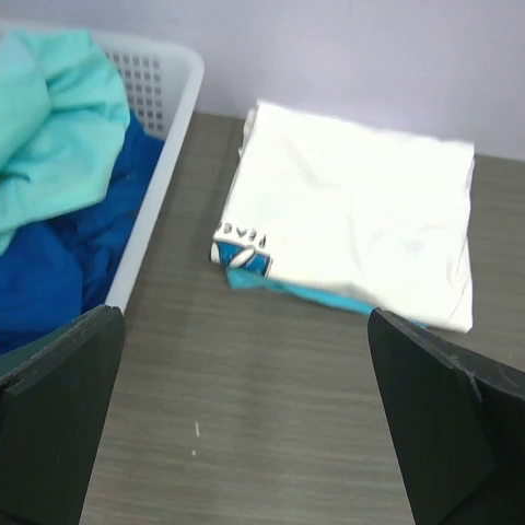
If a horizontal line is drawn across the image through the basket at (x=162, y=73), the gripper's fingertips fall below it.
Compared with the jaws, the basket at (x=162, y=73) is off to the left.
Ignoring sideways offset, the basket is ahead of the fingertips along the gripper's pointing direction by 34.3 cm.
